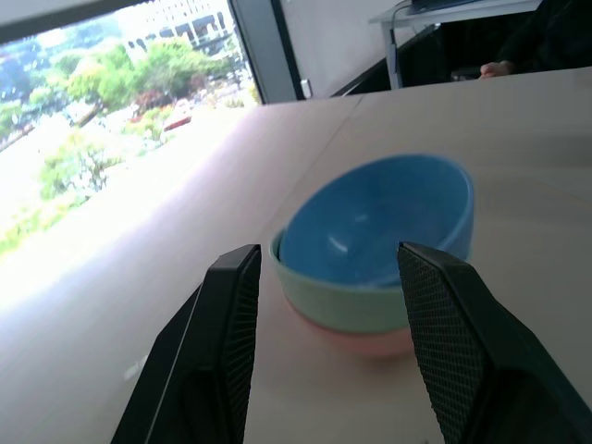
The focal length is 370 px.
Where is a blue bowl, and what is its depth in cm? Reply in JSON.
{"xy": [342, 240], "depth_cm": 27.5}
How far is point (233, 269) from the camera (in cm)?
7.8
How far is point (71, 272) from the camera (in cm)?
44.2
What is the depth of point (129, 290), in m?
0.376
